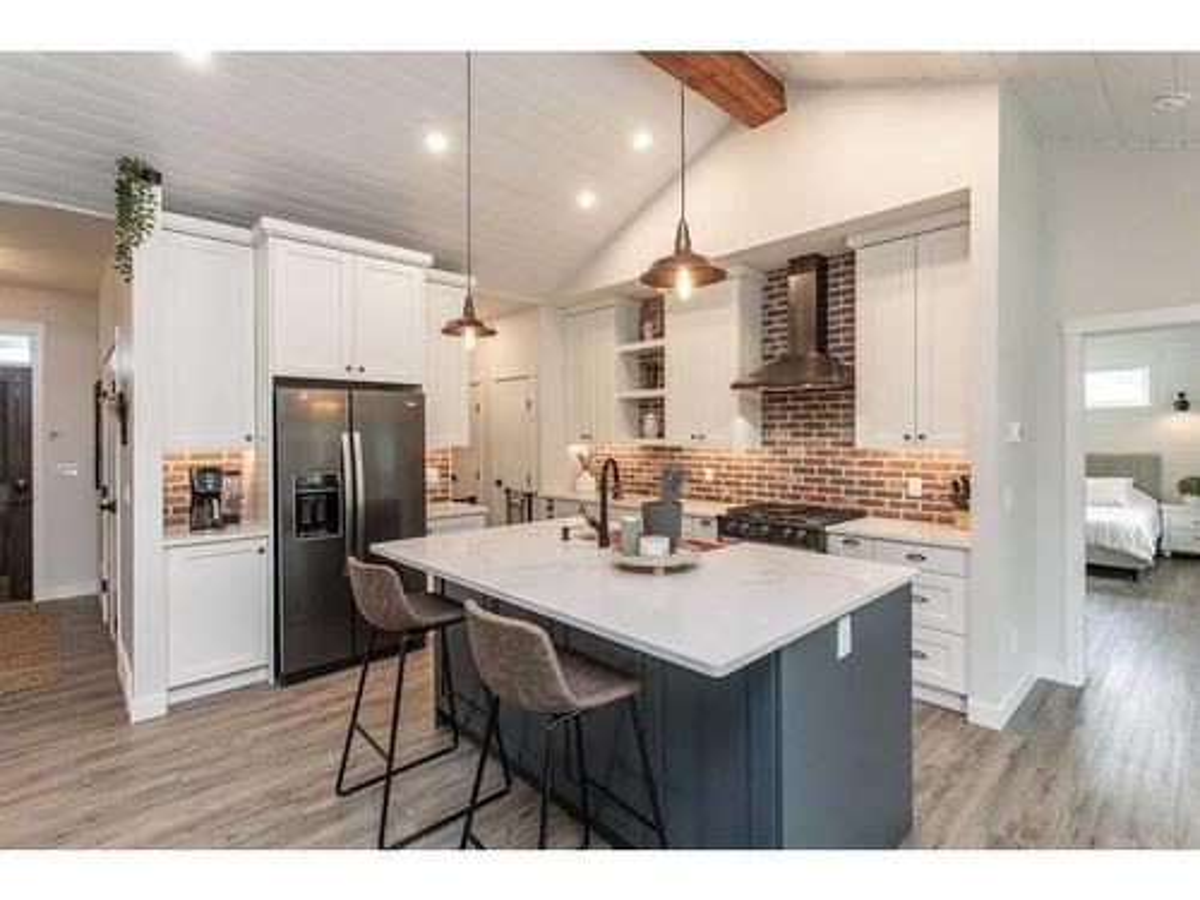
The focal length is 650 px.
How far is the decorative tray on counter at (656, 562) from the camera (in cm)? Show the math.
Endpoints: (612, 563), (700, 558)
Physical span ≈ 31.9 cm
Span in pixels = √((700 - 612)² + (563 - 558)²) = 88 px
Distance = focal length · physical span / span in pixels = 650 · 31.9 / 88 = 235.6 cm
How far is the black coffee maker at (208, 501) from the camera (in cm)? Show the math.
Endpoints: (207, 465), (207, 529)
Physical span ≈ 38.6 cm
Span in pixels = 529 - 465 = 64 px
Distance = focal length · physical span / span in pixels = 650 · 38.6 / 64 = 392.0 cm
